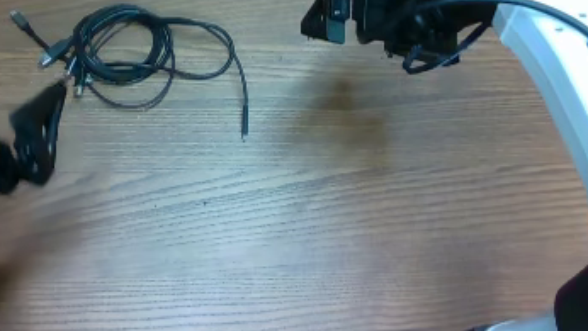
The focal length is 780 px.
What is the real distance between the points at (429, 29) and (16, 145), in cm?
35.3
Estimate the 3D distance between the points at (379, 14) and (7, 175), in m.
0.343
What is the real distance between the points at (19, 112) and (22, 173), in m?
0.058
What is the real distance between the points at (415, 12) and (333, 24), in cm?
7.3
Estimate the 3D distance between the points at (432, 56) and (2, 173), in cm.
39.4
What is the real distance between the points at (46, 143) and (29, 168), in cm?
2.9
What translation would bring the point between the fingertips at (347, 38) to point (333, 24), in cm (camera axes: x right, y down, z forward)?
-3.1, -0.9, -9.3
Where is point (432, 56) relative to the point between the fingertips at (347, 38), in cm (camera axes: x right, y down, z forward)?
6.3, 2.0, -7.4
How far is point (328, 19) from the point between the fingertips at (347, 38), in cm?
10.2
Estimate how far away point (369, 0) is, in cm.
67.9
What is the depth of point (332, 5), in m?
0.687
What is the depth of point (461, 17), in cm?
62.3
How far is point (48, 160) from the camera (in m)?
0.608
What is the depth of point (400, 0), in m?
0.669
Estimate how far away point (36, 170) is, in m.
0.597
